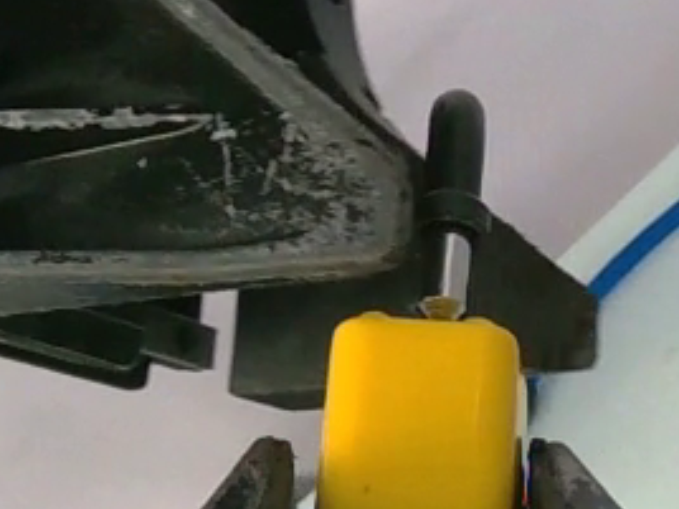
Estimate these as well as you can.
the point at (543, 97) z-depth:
76.6 cm
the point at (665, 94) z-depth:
78.1 cm
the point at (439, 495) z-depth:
11.6 cm
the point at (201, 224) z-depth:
14.5 cm
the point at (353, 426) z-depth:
12.1 cm
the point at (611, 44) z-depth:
76.5 cm
